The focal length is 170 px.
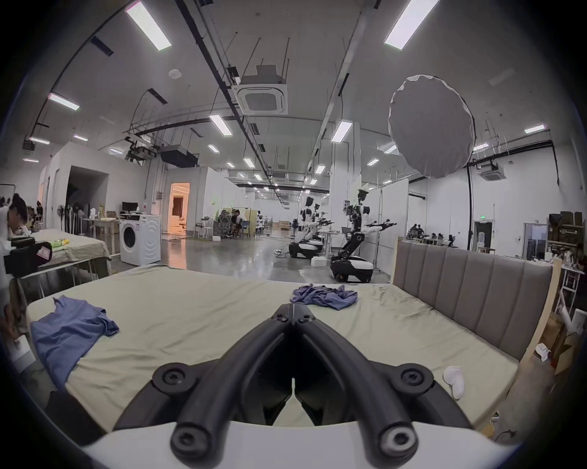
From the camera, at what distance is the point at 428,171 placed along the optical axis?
107.7 centimetres

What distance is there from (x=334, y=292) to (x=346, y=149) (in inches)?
258.80

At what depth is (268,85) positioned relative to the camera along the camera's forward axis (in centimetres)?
231.3

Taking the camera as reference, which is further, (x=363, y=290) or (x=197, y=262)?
(x=197, y=262)

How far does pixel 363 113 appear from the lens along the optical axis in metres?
4.941

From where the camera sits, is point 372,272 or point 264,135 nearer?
point 372,272

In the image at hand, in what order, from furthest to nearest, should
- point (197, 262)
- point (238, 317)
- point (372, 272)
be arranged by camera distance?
1. point (197, 262)
2. point (372, 272)
3. point (238, 317)

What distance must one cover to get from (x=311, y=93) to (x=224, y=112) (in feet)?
10.107

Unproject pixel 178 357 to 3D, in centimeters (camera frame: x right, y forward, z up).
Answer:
(-32.1, 33.6, -34.3)

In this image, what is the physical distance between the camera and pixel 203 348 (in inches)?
16.07

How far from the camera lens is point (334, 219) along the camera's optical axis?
6.254 m

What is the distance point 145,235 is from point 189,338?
2.697 metres

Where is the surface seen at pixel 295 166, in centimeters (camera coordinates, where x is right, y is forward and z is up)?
(12.7, 871.8, 358.5)

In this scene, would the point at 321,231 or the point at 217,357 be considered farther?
the point at 321,231

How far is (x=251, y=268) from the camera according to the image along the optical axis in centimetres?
311.6

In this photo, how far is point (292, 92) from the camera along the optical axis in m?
4.476

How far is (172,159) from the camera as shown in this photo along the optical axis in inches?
219.63

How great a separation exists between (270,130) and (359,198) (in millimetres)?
6130

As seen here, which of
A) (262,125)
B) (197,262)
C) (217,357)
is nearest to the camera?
(217,357)

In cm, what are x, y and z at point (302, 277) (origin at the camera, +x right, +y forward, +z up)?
(15.5, 280.2, -70.3)

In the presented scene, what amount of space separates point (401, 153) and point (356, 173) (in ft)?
17.340

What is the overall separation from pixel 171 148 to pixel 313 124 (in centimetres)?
565.5

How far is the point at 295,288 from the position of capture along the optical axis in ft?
3.489
